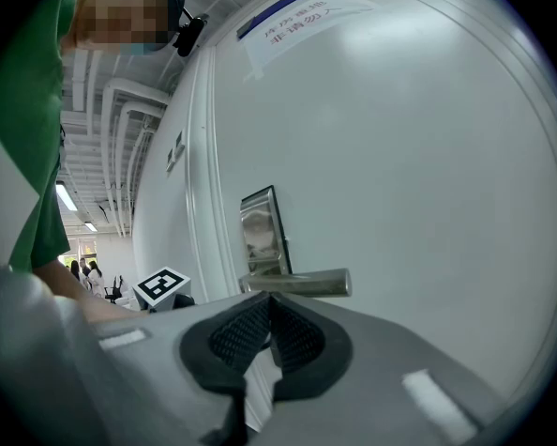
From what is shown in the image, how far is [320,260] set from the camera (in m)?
0.173

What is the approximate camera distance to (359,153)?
14.2cm

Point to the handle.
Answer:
(298, 284)

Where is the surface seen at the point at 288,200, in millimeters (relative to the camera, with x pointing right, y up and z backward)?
(14, 31, -196)

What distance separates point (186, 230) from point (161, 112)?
1192 millimetres

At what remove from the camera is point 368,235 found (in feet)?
0.469

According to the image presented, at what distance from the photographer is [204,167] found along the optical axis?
0.302m

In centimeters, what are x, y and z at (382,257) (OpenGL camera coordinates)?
(11.3, -3.8, -13.5)

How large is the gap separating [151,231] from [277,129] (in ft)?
3.577

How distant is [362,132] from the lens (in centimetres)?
13.7

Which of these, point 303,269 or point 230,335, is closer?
point 230,335

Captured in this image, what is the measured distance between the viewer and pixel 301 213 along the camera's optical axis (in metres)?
0.186

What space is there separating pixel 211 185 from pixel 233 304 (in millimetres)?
280

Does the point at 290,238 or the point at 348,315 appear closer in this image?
the point at 348,315

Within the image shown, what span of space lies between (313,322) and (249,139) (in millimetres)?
274

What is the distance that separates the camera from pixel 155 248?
2.387 feet

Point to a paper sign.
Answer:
(289, 21)

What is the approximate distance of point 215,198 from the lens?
28.6 cm
